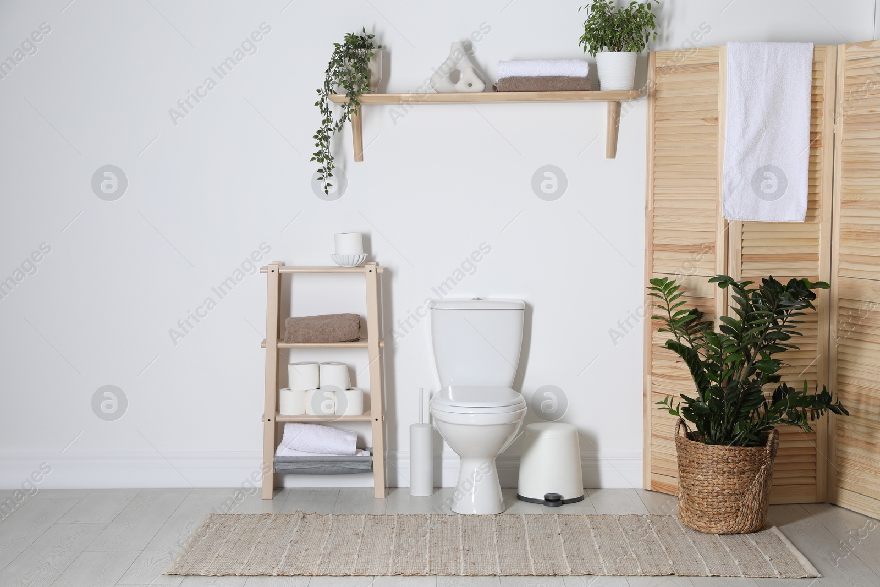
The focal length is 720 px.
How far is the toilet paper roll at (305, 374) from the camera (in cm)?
273.8
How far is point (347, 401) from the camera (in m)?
2.734
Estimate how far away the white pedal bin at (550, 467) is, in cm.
264.5
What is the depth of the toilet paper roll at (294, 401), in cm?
272.5
